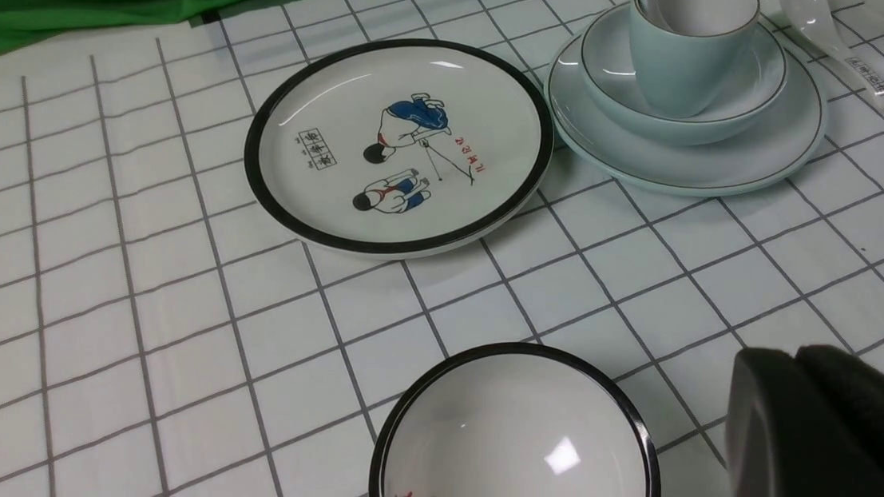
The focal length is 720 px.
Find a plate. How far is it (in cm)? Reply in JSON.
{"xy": [398, 144], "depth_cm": 46.6}
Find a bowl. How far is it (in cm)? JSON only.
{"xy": [512, 426], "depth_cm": 32.7}
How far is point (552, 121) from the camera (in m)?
0.454
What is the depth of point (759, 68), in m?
0.457
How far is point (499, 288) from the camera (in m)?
0.402
